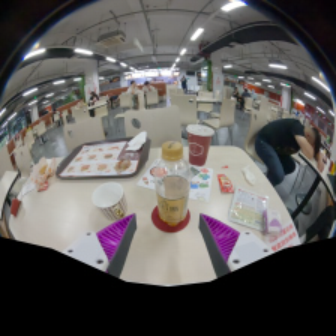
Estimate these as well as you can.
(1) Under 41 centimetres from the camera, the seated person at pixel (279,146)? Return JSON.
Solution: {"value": false}
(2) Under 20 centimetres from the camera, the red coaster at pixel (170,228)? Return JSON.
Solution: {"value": false}
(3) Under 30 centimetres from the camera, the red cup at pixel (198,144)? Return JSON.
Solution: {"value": false}
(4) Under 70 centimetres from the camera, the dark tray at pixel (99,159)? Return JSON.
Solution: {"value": true}
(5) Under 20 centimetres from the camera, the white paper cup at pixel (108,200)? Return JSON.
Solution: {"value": false}
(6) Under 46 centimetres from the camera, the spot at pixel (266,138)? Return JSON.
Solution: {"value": false}
